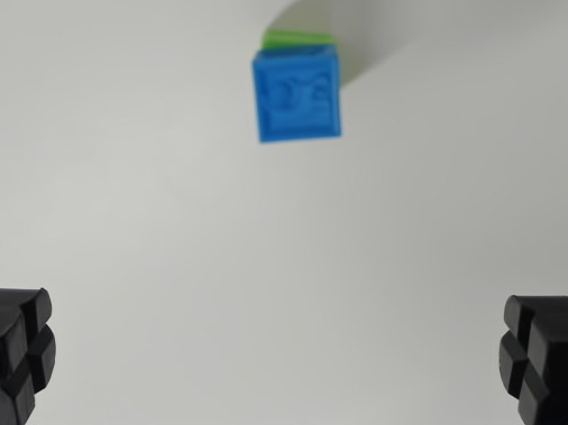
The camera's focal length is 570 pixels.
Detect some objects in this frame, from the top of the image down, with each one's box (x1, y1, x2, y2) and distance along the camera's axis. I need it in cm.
- green toy block: [262, 29, 337, 49]; 40.4 cm
- blue toy block: [254, 45, 341, 142]; 35.9 cm

